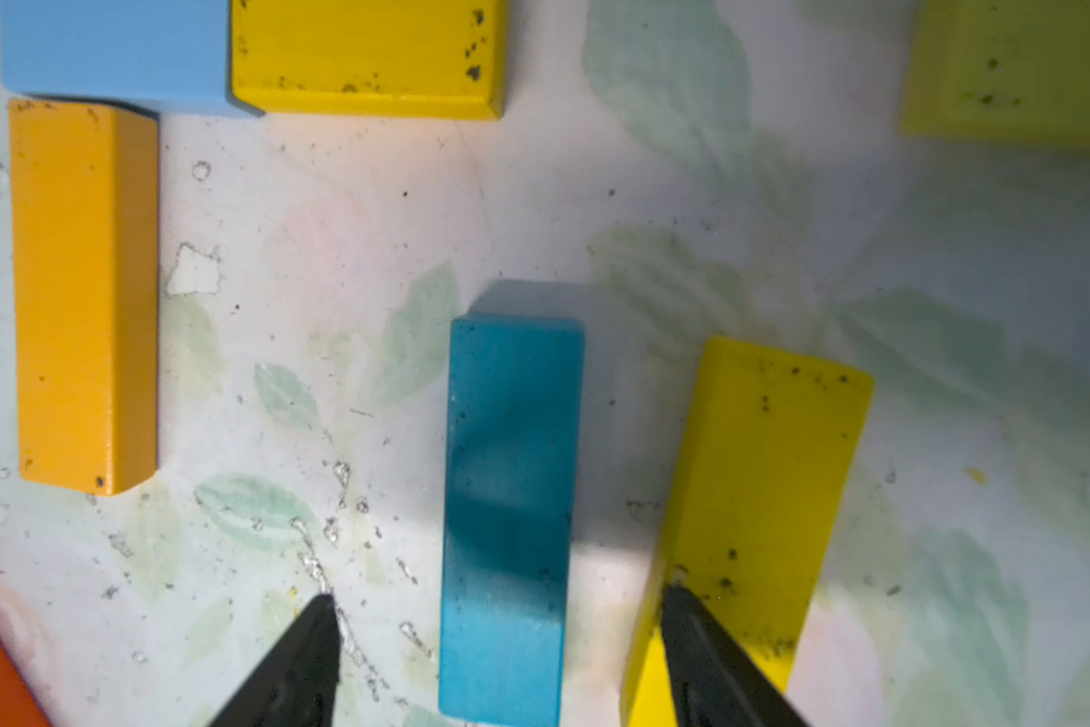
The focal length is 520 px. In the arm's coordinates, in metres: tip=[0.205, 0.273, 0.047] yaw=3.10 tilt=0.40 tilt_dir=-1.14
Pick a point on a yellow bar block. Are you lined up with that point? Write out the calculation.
Yellow bar block: at (366, 32)
Going straight down, the gripper lands at: (502, 552)
Gap right in the image ≈ -0.031 m
Gap up in the image ≈ 0.103 m
Image right, in the arm's axes = (cos(yaw), sin(yaw)) = (cos(3.10), sin(3.10)) = (-0.999, 0.042)
Image up, in the arm's axes = (-sin(yaw), cos(yaw)) = (-0.042, -0.999)
Move = gap right * image right + gap up * image up = -0.031 * (-0.999, 0.042) + 0.103 * (-0.042, -0.999) = (0.027, -0.104) m
New position = tip + move = (0.205, 0.273) + (0.027, -0.104) = (0.232, 0.169) m
Distance to move = sqrt(0.027^2 + (-0.104)^2) = 0.107 m
Lined up (within 0.02 m)? 0.107 >= 0.02, so no
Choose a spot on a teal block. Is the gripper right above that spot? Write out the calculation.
Teal block: at (506, 517)
Going straight down, the gripper lands at: (502, 552)
Gap right in the image ≈ 0.001 m
Gap up in the image ≈ 0.007 m
Image right, in the arm's axes = (cos(yaw), sin(yaw)) = (cos(3.10), sin(3.10)) = (-0.999, 0.042)
Image up, in the arm's axes = (-sin(yaw), cos(yaw)) = (-0.042, -0.999)
Move = gap right * image right + gap up * image up = 0.001 * (-0.999, 0.042) + 0.007 * (-0.042, -0.999) = (-0.001, -0.007) m
New position = tip + move = (0.205, 0.273) + (-0.001, -0.007) = (0.204, 0.266) m
Distance to move = sqrt((-0.001)^2 + (-0.007)^2) = 0.007 m
Lined up (within 0.02 m)? 0.007 < 0.02, so yes
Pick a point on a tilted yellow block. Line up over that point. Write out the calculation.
Tilted yellow block: at (755, 517)
Going straight down, the gripper lands at: (502, 552)
Gap right in the image ≈ 0.052 m
Gap up in the image ≈ 0.010 m
Image right, in the arm's axes = (cos(yaw), sin(yaw)) = (cos(3.10), sin(3.10)) = (-0.999, 0.042)
Image up, in the arm's axes = (-sin(yaw), cos(yaw)) = (-0.042, -0.999)
Move = gap right * image right + gap up * image up = 0.052 * (-0.999, 0.042) + 0.010 * (-0.042, -0.999) = (-0.052, -0.008) m
New position = tip + move = (0.205, 0.273) + (-0.052, -0.008) = (0.153, 0.265) m
Distance to move = sqrt((-0.052)^2 + (-0.008)^2) = 0.053 m
Lined up to begin with (within 0.02 m)? 0.053 >= 0.02, so no
